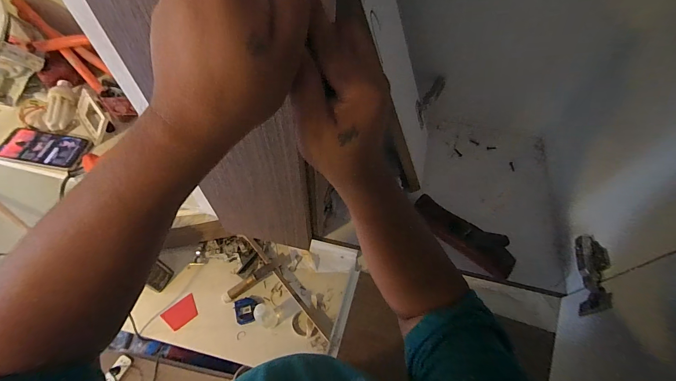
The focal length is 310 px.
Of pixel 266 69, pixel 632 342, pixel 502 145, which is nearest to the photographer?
pixel 266 69

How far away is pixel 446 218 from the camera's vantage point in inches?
22.16

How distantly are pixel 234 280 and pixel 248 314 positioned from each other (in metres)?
0.130

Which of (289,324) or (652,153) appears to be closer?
(652,153)

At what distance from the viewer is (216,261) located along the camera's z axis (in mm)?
1128

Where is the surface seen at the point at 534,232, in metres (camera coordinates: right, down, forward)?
(0.354, 0.076, 0.560)

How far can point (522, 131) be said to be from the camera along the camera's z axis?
0.683 meters

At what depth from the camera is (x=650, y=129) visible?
0.370m

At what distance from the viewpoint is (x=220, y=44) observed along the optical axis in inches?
6.16

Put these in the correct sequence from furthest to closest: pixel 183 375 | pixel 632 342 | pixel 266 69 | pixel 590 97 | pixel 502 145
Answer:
pixel 183 375 > pixel 502 145 > pixel 590 97 > pixel 632 342 > pixel 266 69

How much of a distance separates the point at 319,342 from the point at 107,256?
3.054 feet

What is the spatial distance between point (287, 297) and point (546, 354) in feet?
2.554

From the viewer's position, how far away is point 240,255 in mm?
1133

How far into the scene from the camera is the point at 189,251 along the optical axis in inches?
44.56

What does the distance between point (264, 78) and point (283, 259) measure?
40.25 inches

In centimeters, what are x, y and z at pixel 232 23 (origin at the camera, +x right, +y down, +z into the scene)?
(-5.3, -8.3, 15.5)

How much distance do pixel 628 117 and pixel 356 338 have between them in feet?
2.750

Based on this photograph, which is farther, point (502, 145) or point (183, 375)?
point (183, 375)

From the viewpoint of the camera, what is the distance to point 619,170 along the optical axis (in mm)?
439

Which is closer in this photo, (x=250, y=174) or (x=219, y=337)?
(x=250, y=174)

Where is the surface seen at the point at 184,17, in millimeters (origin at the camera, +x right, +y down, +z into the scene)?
(-77, -87, 156)

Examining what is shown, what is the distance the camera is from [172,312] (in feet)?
3.400

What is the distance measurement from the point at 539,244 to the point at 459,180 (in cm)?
19.2
